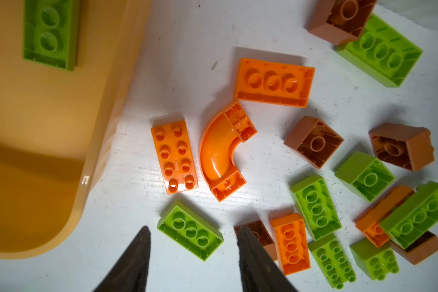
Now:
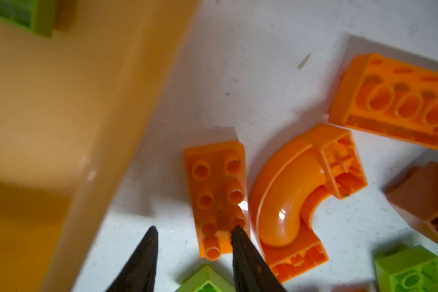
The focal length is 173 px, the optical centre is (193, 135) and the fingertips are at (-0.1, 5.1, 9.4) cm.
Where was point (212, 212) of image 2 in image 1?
[169, 162]
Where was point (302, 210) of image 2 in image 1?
[228, 155]
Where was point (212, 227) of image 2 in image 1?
[170, 172]
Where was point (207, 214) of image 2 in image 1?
[167, 163]
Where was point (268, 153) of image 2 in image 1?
[203, 123]
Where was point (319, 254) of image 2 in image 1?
[240, 179]
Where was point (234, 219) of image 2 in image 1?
[183, 163]
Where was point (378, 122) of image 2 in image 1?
[257, 94]
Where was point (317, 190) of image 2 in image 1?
[234, 141]
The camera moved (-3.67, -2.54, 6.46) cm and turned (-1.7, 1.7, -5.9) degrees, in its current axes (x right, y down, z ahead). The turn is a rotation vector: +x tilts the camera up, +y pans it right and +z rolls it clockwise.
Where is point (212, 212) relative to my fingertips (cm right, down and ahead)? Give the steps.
Match in image 1: (169, 162)
Lens distortion: small
Corrected for the turn = (169, 162) rotated by (1.7, -1.7, 5.9) degrees = (161, 154)
Parallax in y = 154 - 212 = -58 px
Pixels from centre = 154 - 135 = 19 px
Depth = (focal length * move down - pixels from centre * move ahead) / parallax = (173 * (-2.54) - 19 * 6.46) / (-58) = (-439.42 - 122.74) / (-58) = -562.16 / (-58) = 9.7 cm
Right of the camera: about 1.1 cm
Down from the camera: about 4.0 cm
Offset = (right, down, depth) - fingertips = (1.1, 4.0, 9.7) - (-0.1, 5.1, 9.4) = (1.2, -1.1, 0.3) cm
Between the fingers? maybe
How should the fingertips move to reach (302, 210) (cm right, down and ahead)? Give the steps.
Match in image 1: (228, 155)
Lens distortion: small
Corrected for the turn = (228, 155) rotated by (1.7, -1.7, 5.9) degrees = (221, 153)
Parallax in x = 221 - 302 = -81 px
Pixels from centre = 221 - 193 = 28 px
Depth = (focal length * move right - pixels from centre * move ahead) / parallax = (173 * (-3.67) - 28 * 6.46) / (-81) = (-634.91 - 180.88) / (-81) = -815.79 / (-81) = 10.1 cm
Right of the camera: about 6.4 cm
Down from the camera: about 4.1 cm
Offset = (right, down, depth) - fingertips = (6.4, 4.1, 10.1) - (-0.1, 5.1, 9.4) = (6.5, -1.0, 0.7) cm
Between the fingers? no
